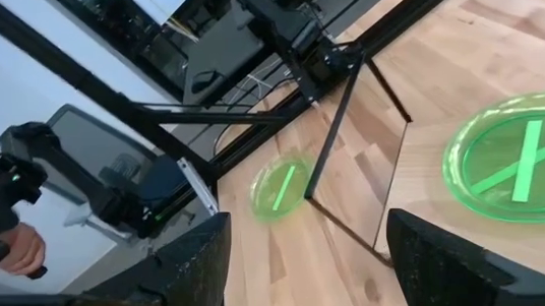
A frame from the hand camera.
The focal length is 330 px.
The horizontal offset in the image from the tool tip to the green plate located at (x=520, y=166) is 24 centimeters to the right.
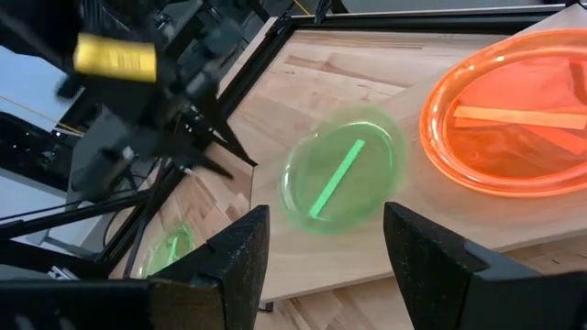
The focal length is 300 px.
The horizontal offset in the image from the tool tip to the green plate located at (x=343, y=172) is 4 centimeters to the right.
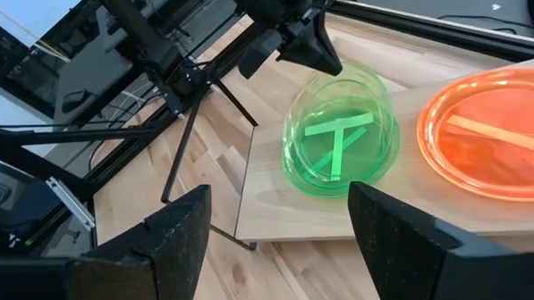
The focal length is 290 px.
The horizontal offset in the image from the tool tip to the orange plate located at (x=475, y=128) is 23 centimeters to the right.
